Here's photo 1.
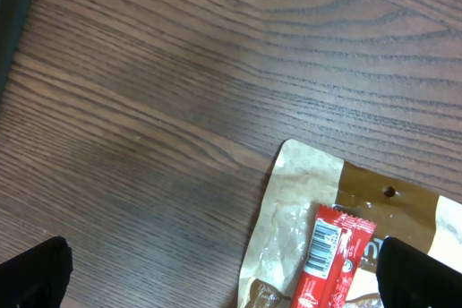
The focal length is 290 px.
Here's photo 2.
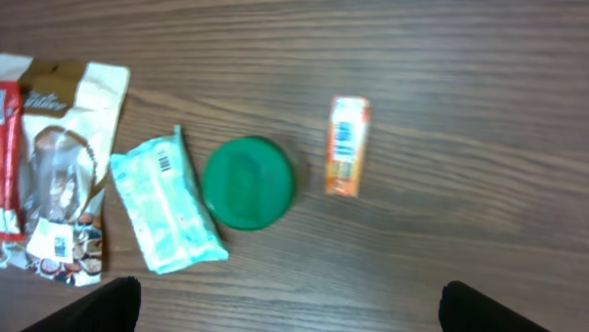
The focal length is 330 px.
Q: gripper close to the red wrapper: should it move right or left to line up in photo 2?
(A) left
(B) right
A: A
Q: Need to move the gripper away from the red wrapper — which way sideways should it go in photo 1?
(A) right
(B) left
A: B
